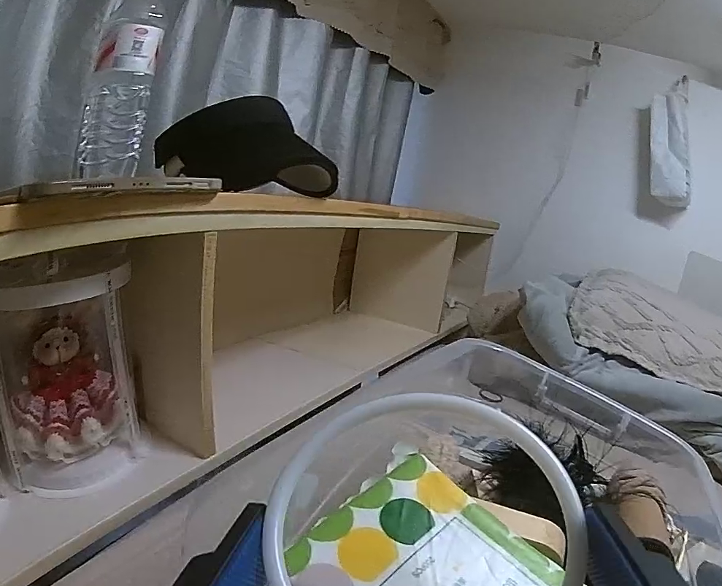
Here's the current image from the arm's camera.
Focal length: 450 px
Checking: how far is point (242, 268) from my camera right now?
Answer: Around 79.9cm.
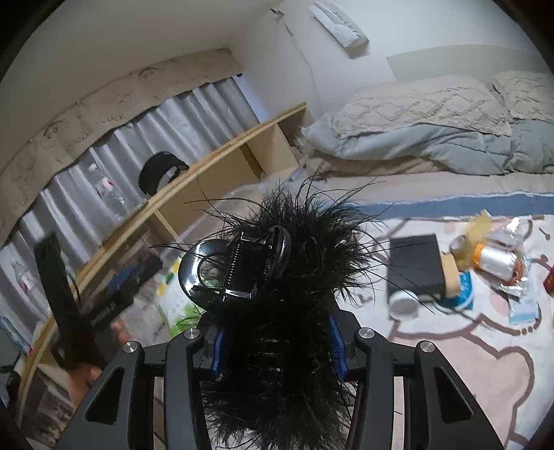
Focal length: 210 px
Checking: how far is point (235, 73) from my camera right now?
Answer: Around 103.9cm.
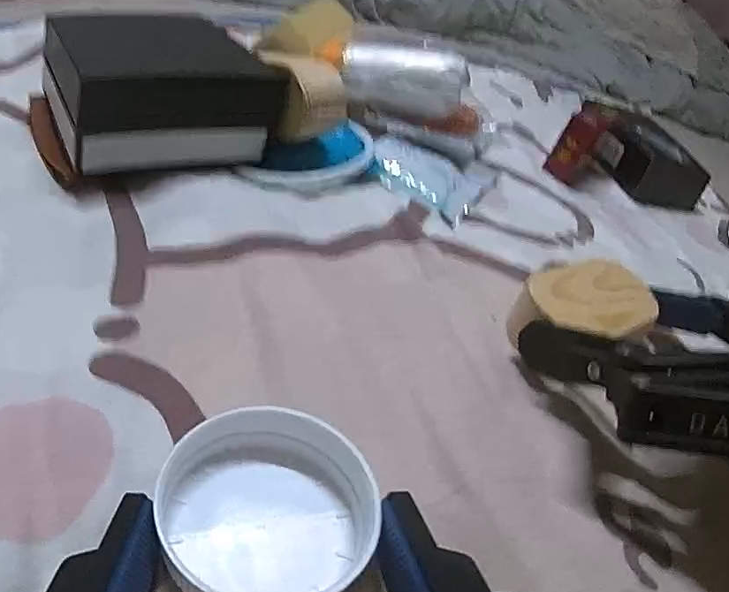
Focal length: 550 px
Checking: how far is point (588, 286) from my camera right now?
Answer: Around 22.4cm.
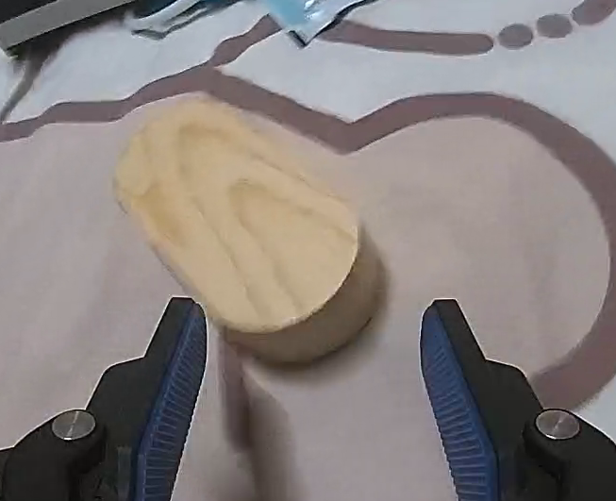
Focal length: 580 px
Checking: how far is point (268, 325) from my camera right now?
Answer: Around 12.8cm.
